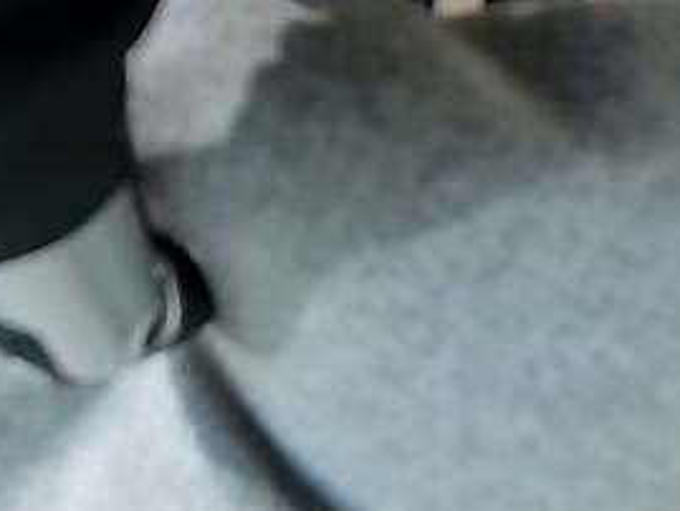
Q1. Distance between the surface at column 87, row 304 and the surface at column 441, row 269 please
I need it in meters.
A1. 0.047

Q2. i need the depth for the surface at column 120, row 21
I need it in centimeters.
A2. 6.7

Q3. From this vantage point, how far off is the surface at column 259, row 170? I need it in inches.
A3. 4.4

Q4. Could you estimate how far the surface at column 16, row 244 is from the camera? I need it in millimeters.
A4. 82

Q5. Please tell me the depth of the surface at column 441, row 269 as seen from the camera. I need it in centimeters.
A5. 11.1

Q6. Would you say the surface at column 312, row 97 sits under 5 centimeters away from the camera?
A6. No

